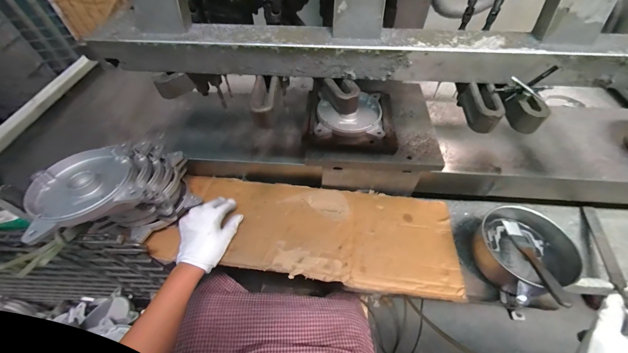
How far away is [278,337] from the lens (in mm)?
571

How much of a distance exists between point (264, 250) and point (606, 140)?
80.9cm

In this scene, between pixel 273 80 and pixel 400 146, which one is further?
pixel 400 146

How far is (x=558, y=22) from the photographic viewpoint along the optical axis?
28.6 centimetres

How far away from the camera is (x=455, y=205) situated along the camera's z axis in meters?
0.590

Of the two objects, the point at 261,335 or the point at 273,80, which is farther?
the point at 261,335

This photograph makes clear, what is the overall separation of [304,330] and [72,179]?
20.19 inches

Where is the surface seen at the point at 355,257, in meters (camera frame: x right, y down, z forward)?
(0.079, 0.153, 0.502)

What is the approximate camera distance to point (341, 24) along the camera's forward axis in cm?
30.5

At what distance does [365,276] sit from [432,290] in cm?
11.8

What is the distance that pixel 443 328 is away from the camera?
117.6cm

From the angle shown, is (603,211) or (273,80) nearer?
(273,80)

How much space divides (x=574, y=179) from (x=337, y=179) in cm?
50.4

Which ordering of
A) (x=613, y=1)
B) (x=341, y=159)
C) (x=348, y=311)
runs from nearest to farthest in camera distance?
(x=613, y=1) → (x=341, y=159) → (x=348, y=311)

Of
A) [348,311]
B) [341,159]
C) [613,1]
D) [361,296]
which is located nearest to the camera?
[613,1]

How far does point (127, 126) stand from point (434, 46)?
68.3cm

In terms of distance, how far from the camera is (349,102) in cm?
31.7

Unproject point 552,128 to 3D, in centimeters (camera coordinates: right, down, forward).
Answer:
(58.0, -11.7, 64.4)

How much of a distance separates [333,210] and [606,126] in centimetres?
72.3

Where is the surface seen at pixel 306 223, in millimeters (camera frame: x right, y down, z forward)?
(-15, 97, 549)

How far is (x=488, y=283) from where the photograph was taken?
0.478 m

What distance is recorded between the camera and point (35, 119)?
43.6cm

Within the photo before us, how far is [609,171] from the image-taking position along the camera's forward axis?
56.3cm
